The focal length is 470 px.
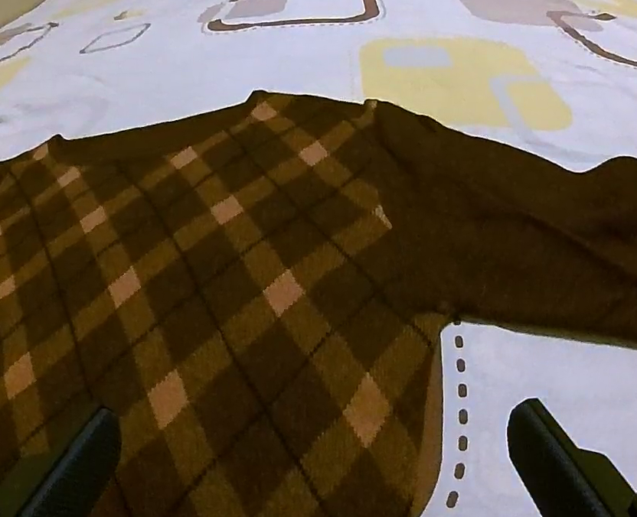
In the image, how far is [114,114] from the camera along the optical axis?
408 mm

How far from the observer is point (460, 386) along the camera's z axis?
0.587 feet

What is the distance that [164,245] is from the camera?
25.2 centimetres

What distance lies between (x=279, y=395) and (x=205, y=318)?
5.6cm

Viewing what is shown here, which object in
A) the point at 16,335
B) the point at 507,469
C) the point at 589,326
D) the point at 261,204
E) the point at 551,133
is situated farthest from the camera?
the point at 551,133

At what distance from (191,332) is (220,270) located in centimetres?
4.0

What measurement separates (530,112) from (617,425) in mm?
259

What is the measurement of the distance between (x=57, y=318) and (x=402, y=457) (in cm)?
18.3

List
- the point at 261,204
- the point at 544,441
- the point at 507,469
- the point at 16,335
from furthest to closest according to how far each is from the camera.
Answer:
1. the point at 261,204
2. the point at 16,335
3. the point at 507,469
4. the point at 544,441

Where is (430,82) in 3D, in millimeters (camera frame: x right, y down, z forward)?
(96, -151, 380)

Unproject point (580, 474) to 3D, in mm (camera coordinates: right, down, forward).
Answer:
(50, 41, 73)

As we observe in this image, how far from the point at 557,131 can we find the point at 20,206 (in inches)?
16.04

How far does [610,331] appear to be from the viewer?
0.18m

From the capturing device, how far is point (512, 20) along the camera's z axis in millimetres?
513

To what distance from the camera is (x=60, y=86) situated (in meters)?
0.51

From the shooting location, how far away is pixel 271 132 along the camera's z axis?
1.061 feet

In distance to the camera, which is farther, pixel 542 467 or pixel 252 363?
pixel 252 363

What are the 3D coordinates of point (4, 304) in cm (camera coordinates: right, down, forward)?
(-18.2, 2.5, 23.1)

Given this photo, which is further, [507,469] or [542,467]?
[507,469]

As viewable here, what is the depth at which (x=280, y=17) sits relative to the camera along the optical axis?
56.8cm

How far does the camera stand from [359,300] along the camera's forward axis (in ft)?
0.69

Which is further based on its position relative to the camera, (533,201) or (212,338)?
(533,201)

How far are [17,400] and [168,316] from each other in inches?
3.41
